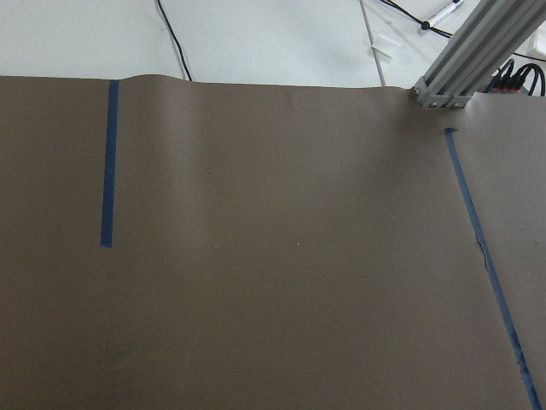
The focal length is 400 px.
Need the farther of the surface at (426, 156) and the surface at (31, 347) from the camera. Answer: surface at (426, 156)
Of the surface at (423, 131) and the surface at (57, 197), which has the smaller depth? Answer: surface at (57, 197)
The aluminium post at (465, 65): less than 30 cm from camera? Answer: no
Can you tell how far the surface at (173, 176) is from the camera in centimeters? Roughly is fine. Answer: 41
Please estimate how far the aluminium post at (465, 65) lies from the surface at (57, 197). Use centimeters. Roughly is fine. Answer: 45
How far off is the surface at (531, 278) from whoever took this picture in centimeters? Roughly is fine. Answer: 44
